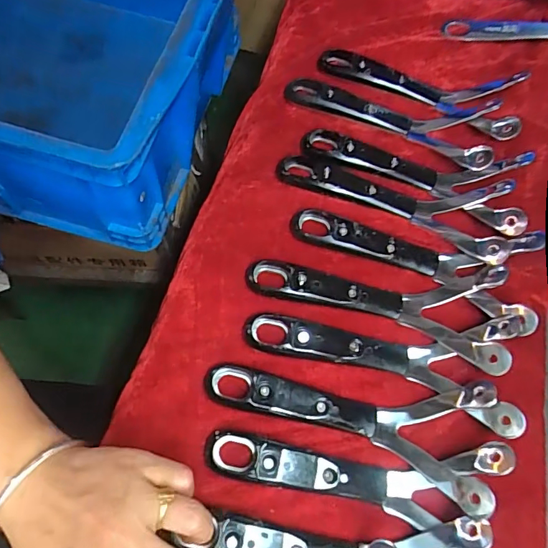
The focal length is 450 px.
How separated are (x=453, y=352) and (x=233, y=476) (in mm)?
188

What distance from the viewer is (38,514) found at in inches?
9.78

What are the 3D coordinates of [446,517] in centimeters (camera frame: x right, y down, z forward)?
(11.6, 16.3, 30.3)

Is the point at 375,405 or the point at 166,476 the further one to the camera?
the point at 375,405

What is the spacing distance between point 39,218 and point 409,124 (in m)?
0.396

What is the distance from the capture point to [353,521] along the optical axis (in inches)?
12.08

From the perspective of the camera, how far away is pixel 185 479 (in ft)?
0.870

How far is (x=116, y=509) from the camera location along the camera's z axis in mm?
245

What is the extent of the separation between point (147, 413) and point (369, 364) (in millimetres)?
168

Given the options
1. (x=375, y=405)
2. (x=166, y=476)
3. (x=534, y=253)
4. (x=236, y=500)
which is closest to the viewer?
(x=166, y=476)

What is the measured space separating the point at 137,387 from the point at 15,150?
21.0cm

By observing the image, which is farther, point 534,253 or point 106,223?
point 106,223

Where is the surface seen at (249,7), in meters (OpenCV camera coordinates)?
(-0.059, -0.639, 1.088)

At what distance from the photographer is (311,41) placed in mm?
485

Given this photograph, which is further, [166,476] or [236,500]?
[236,500]

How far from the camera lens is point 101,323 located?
1016 millimetres

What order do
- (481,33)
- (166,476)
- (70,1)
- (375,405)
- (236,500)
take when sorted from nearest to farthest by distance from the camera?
(166,476) < (236,500) < (375,405) < (481,33) < (70,1)

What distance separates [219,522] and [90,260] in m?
0.584

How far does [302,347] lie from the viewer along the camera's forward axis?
0.339m

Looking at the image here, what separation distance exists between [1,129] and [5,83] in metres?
0.291

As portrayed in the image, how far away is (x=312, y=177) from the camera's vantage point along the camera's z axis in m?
0.401

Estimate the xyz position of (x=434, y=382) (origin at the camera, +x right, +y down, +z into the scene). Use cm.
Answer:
(12.2, 8.2, 34.4)

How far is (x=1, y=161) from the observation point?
390 mm
